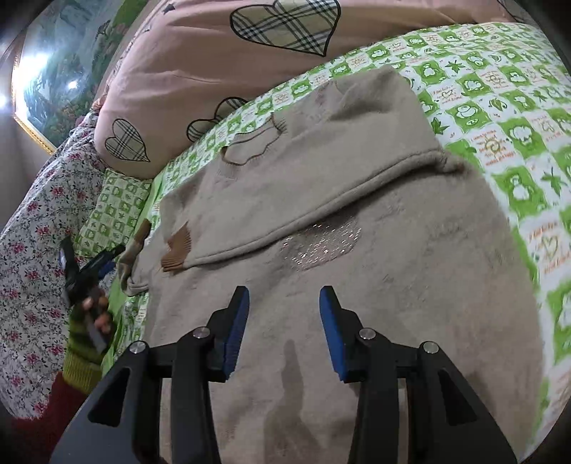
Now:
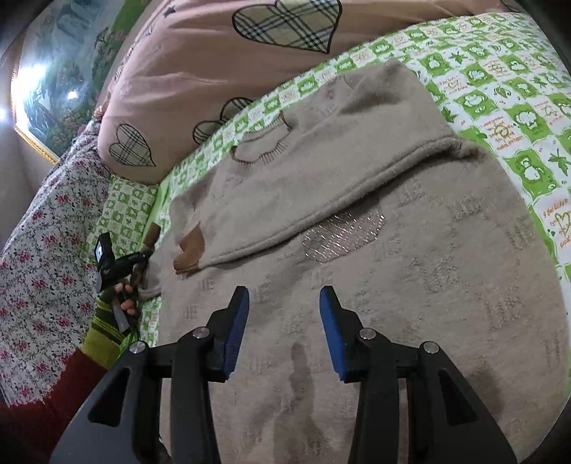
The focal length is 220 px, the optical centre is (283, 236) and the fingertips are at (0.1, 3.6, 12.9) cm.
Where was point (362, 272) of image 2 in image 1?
[335, 283]
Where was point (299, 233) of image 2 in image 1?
[278, 239]
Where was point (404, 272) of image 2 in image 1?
[376, 287]
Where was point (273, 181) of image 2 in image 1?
[260, 185]
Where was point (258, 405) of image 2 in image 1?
[234, 404]
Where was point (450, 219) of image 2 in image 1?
[429, 236]
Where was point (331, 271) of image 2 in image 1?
[306, 279]
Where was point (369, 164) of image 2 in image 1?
[354, 174]
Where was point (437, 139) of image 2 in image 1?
[422, 152]
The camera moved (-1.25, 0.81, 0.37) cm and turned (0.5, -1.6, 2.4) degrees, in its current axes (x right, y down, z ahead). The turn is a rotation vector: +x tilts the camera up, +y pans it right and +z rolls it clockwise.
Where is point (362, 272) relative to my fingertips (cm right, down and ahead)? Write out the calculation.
Same point in image 1: (335, 283)
Lens distortion: too large to triangulate
Depth ≈ 15.3 cm
Right of the camera ≈ 5.8 cm
Down from the camera ≈ 2.6 cm
From the fingertips = (right, down, depth) − fingertips = (5.8, 2.6, 15.3) − (0.1, 3.6, 12.9) = (5.7, -1.0, 2.4) cm
Between the fingers? no
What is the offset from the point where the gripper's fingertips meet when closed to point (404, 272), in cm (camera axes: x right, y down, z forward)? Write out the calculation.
Same point in image 1: (376, 287)
Lens distortion: too large to triangulate
Depth ≈ 12.6 cm
Right of the camera ≈ 7.9 cm
Down from the camera ≈ 2.4 cm
From the fingertips = (right, down, depth) − fingertips = (7.9, 2.4, 12.6) − (0.1, 3.6, 12.9) = (7.8, -1.2, -0.3) cm
Between the fingers? no
